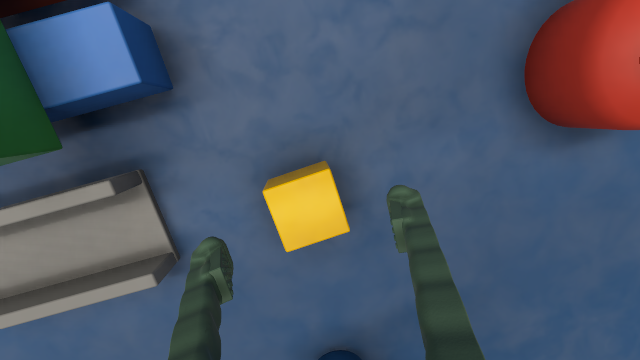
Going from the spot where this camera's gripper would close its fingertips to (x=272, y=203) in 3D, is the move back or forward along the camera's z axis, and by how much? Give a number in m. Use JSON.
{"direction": "forward", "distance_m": 0.049}

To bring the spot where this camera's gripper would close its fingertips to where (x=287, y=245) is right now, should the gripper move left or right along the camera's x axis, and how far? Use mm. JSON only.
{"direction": "left", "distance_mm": 20}

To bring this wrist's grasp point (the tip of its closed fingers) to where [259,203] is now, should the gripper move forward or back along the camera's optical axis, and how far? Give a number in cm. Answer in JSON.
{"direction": "forward", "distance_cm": 9.0}

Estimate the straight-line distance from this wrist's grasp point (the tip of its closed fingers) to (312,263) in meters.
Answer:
0.119

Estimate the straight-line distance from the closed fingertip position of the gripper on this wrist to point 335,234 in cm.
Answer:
6.3

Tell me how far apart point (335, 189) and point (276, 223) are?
0.054m

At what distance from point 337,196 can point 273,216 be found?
5.3 cm

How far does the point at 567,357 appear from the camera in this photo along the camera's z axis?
326mm

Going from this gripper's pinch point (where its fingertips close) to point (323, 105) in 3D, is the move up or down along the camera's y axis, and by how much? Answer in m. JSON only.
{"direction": "up", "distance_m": 0.094}

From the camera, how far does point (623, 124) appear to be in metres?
0.208

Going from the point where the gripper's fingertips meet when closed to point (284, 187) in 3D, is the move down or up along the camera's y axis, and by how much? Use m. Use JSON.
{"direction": "up", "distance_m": 0.024}

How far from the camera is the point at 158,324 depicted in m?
0.282

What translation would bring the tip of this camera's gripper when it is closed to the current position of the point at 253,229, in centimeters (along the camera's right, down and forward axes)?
(-5.6, 1.7, 9.5)

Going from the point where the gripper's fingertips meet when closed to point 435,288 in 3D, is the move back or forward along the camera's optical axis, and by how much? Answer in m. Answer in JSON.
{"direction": "back", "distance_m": 0.088}

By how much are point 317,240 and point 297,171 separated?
0.062m

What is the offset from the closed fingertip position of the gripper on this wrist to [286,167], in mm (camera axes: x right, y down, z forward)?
(-24, -41, 84)

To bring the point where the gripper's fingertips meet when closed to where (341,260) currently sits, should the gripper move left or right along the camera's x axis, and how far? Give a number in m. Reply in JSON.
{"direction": "right", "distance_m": 0.028}

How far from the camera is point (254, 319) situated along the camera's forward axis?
0.288m

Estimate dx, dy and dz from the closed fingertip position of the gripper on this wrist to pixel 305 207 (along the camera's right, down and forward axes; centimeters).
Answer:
(-0.5, -0.8, 5.2)

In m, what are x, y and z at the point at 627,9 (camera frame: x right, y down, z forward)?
(0.198, -0.110, 0.182)
